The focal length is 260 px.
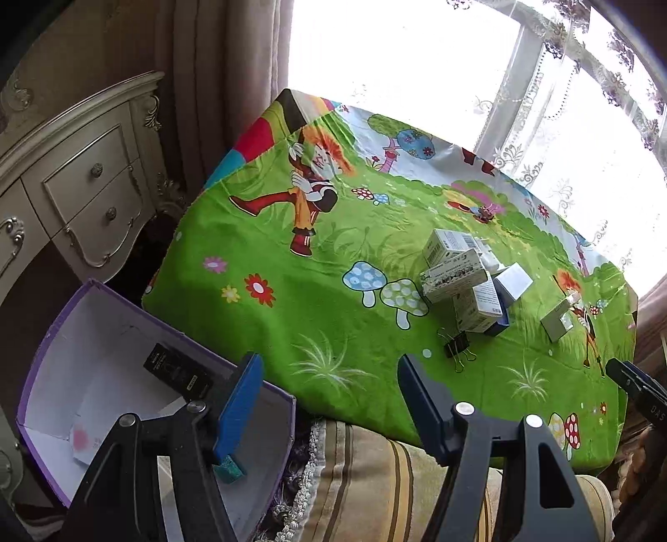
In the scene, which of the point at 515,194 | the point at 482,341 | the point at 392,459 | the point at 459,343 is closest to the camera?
the point at 392,459

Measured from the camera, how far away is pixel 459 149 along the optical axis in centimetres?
50.7

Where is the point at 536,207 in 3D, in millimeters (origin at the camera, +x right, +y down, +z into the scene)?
(550, -214, 488)

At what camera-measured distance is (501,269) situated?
33.1 cm

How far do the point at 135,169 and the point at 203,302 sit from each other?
0.48 meters

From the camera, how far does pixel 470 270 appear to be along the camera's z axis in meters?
0.24

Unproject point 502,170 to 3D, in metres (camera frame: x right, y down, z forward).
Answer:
(0.467, -0.318, 0.522)

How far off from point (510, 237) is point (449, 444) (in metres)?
0.51

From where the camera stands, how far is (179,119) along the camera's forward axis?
416 millimetres

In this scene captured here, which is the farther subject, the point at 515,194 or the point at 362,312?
the point at 515,194

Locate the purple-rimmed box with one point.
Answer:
(42,367)

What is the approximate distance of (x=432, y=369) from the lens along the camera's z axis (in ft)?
0.75

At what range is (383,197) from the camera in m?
0.40

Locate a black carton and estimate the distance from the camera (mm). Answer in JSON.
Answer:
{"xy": [175, 371], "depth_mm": 251}

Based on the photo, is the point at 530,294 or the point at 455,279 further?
the point at 530,294

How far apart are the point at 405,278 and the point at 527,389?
8.50 inches

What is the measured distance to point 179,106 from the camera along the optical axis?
0.39 meters

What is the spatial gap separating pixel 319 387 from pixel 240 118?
0.54 m

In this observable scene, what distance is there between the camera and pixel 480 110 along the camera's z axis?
0.47 meters
